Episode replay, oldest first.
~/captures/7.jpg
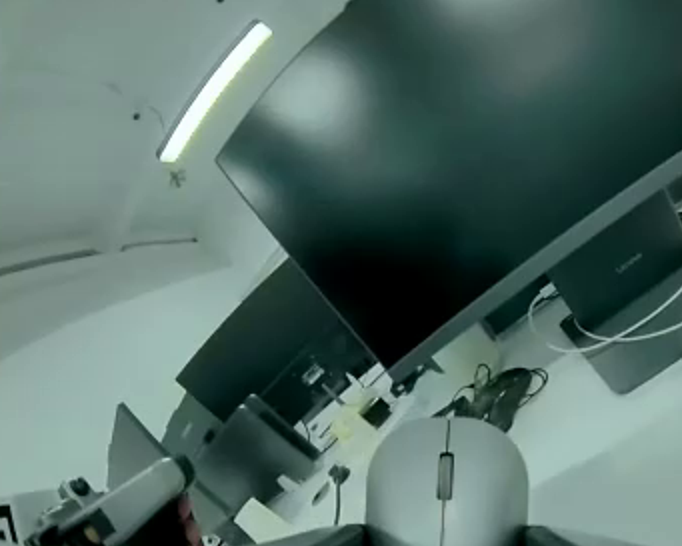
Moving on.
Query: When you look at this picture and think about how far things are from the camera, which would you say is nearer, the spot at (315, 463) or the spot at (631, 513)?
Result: the spot at (631, 513)
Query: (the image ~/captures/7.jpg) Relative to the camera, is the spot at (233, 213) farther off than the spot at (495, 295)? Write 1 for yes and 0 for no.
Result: 1
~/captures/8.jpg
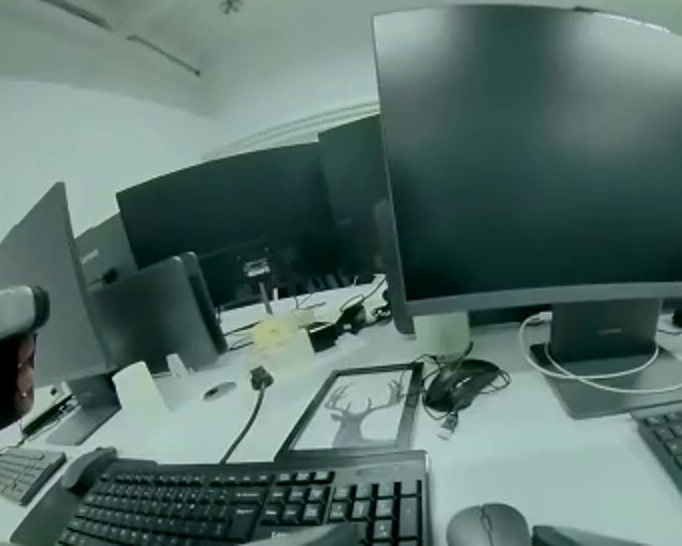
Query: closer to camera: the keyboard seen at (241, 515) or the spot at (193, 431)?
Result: the keyboard seen at (241, 515)
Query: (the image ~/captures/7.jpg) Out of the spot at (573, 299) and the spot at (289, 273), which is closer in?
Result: the spot at (573, 299)
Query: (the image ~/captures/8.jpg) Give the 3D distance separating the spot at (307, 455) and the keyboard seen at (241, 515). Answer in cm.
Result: 9.3 cm
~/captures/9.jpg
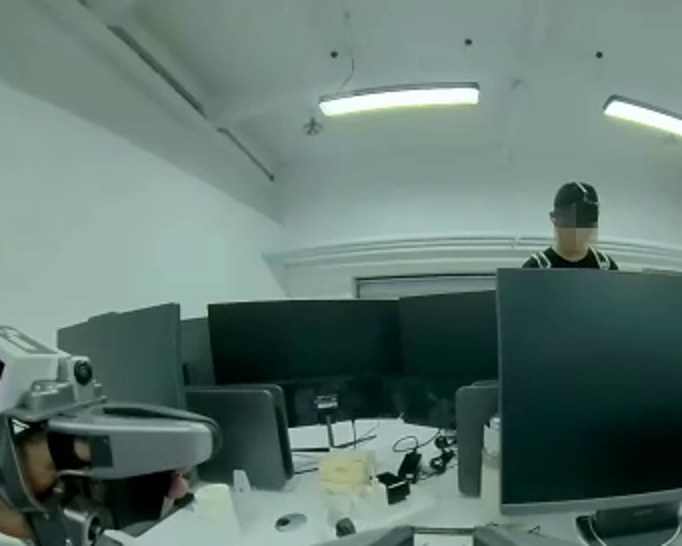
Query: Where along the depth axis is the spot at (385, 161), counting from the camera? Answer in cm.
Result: 347.4 cm
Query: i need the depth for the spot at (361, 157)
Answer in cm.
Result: 359.5 cm
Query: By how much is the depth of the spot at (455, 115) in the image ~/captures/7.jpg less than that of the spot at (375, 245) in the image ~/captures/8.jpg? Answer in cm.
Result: 50.0 cm
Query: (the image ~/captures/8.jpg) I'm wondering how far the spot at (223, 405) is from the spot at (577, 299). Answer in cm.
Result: 53.9 cm
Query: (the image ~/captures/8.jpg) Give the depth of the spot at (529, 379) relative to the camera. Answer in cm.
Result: 32.1 cm
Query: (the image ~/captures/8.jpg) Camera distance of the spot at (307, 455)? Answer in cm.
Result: 28.8 cm
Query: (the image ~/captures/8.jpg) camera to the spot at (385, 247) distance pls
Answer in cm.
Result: 52.6 cm
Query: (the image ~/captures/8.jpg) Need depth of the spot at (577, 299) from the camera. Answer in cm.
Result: 23.7 cm
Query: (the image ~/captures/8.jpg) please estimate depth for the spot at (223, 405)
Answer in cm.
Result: 49.1 cm
